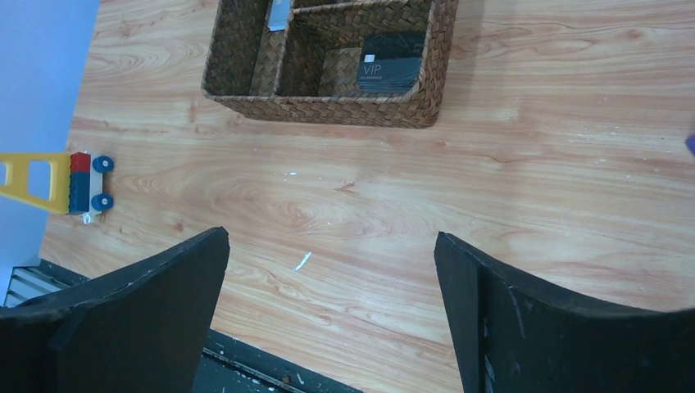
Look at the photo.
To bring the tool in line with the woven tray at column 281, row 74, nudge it left.
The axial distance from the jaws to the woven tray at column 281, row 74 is 0.24 m.
